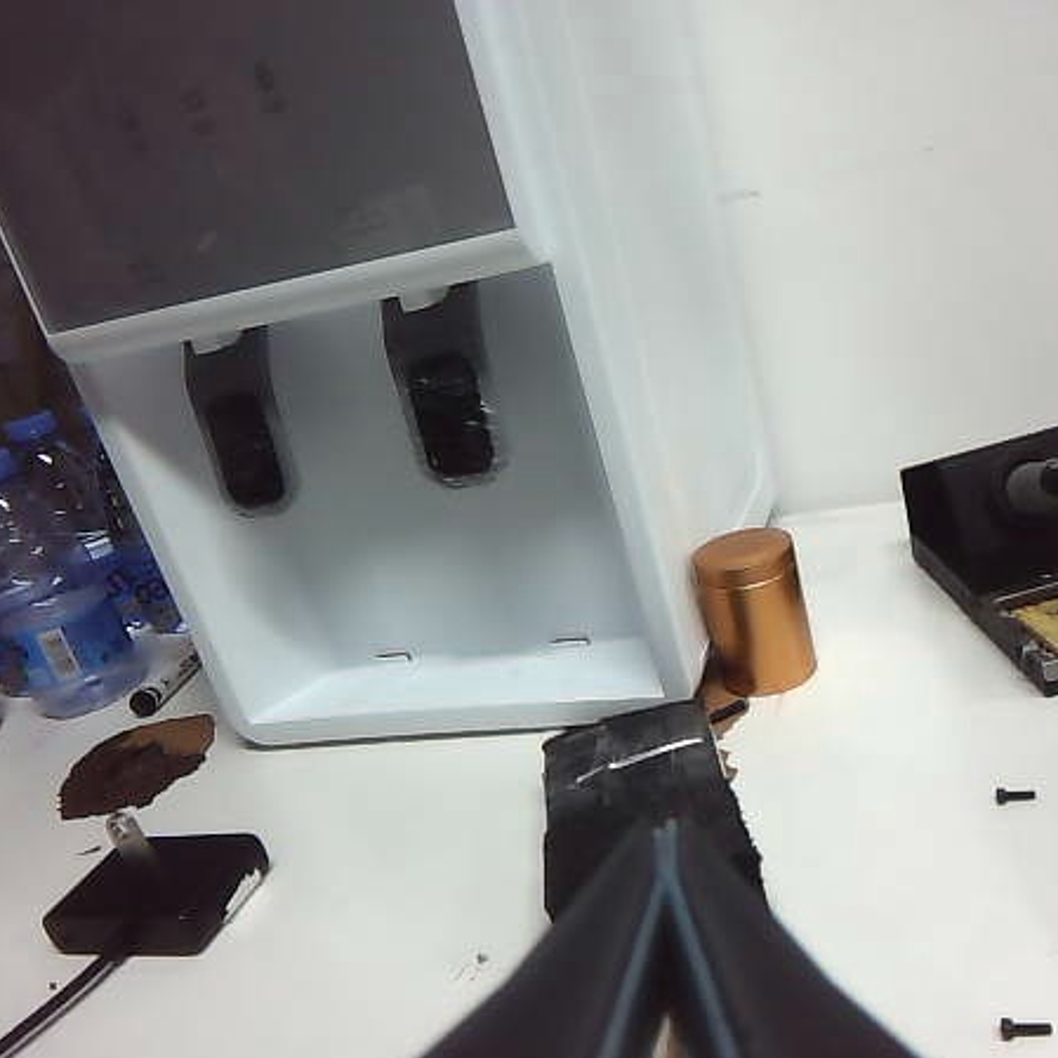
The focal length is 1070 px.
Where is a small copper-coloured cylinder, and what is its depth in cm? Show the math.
Position in the image: (755, 613)
Endpoints: (737, 531), (769, 690)
Span in the image = sqrt((769 - 737)**2 + (690 - 531)**2) = 162 px
True span ~ 7.3 cm
Depth = focal length * true span / span in the image = 1070 * 7.3 / 162 = 48.2 cm
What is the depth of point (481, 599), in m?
0.527
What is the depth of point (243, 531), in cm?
52.4
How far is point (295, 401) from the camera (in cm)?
49.6
